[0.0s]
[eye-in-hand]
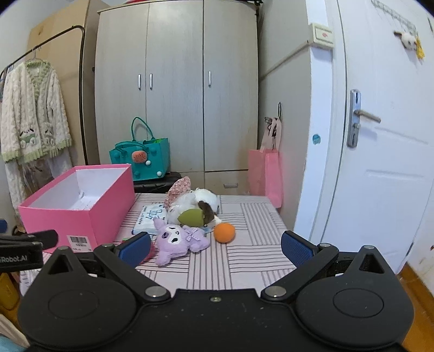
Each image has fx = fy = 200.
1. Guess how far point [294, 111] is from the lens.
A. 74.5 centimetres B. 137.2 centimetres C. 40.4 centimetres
A
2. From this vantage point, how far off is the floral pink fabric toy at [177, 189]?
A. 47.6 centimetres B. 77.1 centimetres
A
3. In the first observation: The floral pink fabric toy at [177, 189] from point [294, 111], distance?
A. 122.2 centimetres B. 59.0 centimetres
B
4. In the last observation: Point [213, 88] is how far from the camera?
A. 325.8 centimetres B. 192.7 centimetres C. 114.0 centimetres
C
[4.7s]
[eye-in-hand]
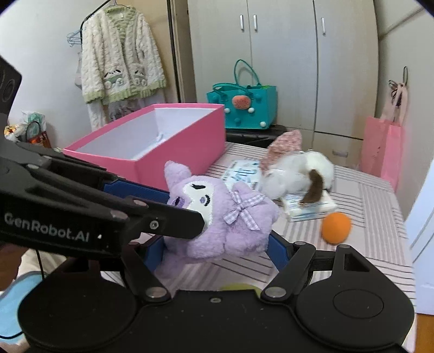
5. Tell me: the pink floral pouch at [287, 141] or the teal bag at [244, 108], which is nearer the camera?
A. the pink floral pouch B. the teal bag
A
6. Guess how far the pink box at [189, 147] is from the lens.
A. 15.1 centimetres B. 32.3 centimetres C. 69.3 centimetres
B
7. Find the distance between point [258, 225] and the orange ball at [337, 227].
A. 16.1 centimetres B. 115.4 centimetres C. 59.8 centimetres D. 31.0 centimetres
A
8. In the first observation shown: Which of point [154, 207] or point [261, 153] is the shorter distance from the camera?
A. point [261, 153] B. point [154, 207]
B
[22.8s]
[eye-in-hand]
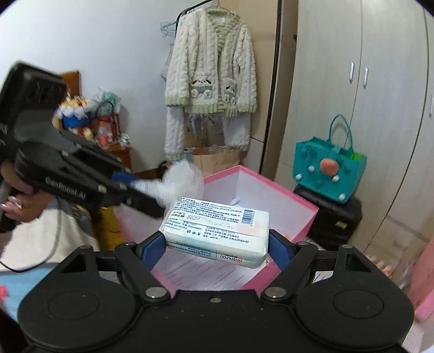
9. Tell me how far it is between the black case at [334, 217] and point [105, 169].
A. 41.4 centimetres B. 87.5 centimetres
B
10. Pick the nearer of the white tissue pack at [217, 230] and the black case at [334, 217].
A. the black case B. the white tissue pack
B
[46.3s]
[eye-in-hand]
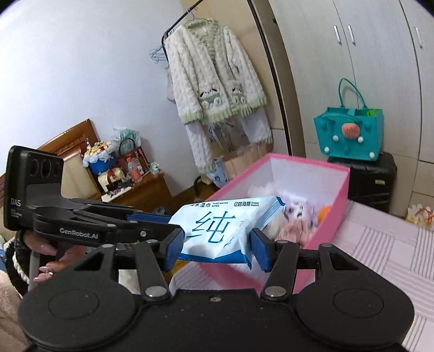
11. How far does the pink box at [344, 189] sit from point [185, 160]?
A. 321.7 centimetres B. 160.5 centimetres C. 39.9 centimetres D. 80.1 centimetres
B
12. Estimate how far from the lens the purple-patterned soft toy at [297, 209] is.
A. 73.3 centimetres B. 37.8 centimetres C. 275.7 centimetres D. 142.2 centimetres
B
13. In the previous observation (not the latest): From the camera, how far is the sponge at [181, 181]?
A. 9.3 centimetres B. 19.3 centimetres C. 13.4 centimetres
B
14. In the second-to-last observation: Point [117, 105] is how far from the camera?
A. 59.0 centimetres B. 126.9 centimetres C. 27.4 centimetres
B
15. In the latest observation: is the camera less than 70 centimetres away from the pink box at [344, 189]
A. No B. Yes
B
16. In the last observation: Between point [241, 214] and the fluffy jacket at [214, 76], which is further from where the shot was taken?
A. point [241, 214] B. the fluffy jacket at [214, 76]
B
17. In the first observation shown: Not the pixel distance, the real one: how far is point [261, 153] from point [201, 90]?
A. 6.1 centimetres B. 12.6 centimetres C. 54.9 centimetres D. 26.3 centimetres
C
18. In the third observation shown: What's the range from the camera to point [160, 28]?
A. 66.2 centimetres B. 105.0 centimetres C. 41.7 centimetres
B
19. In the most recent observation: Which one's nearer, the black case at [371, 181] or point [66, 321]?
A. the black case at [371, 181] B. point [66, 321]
B
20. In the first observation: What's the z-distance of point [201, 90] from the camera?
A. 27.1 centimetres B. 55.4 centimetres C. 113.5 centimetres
C
